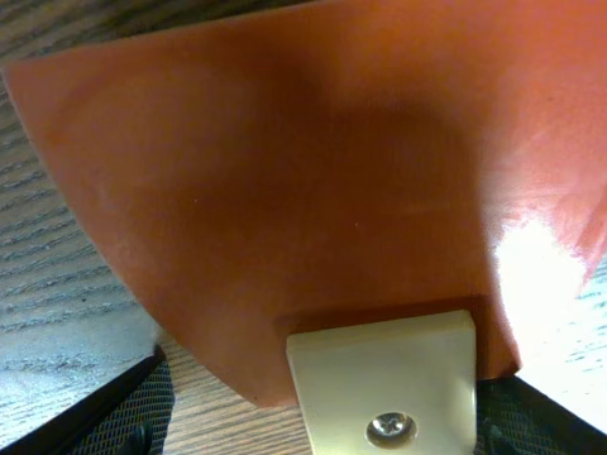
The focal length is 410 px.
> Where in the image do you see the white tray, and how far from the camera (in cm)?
This image doesn't seem to have a white tray in it.
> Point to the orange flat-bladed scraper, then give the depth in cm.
<344, 164>, 7 cm
